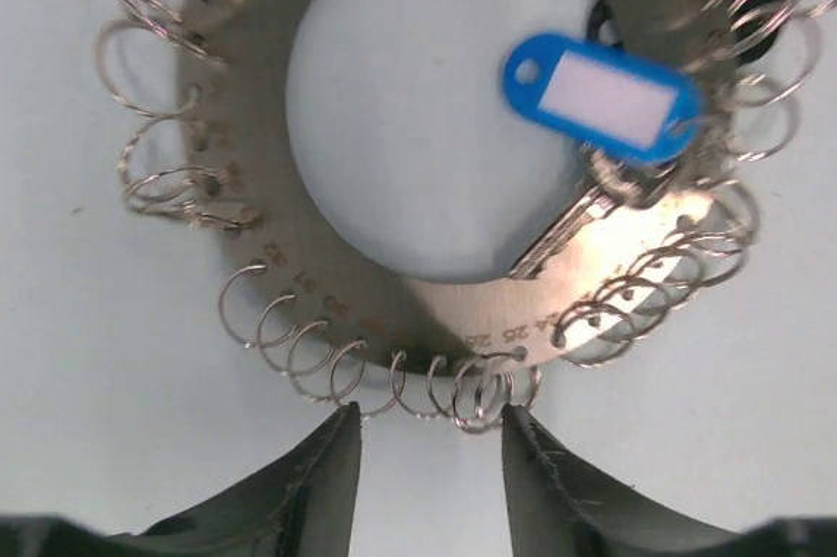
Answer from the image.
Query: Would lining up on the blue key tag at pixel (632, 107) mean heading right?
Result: yes
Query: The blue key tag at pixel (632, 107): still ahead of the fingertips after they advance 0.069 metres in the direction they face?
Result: no
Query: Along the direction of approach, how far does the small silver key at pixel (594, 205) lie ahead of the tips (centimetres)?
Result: 3.1
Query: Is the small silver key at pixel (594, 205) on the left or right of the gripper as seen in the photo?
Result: right
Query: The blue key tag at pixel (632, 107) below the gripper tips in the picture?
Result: no
